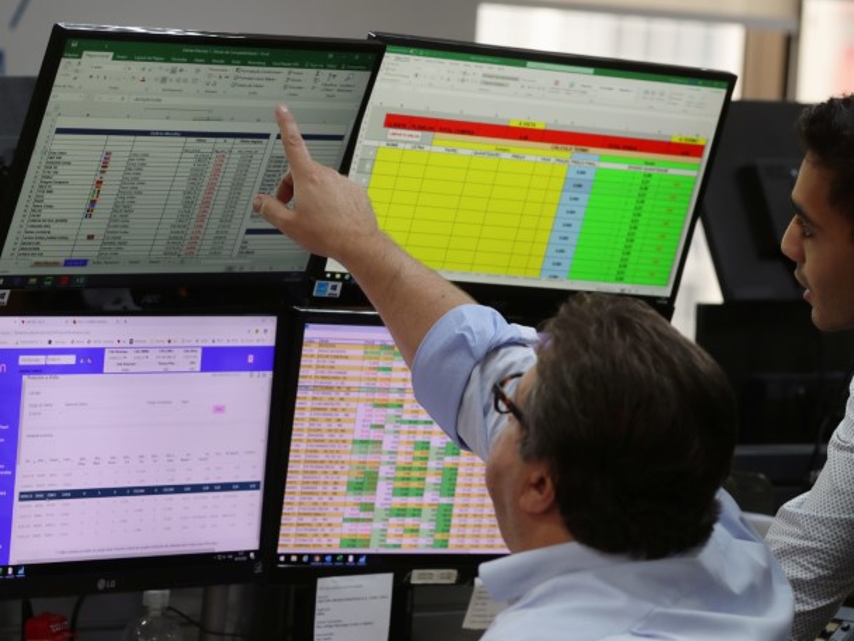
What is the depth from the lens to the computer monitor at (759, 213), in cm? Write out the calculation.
Edges: (754, 100), (749, 301)
Real size across the line of sight ≈ 26.2 cm
Size in pixels = √((754 − 749)² + (301 − 100)²) = 201 px
Focal length ≈ 2790 px
Distance = focal length × real size / size in pixels = 2790 × 26.2 / 201 = 363.7 cm
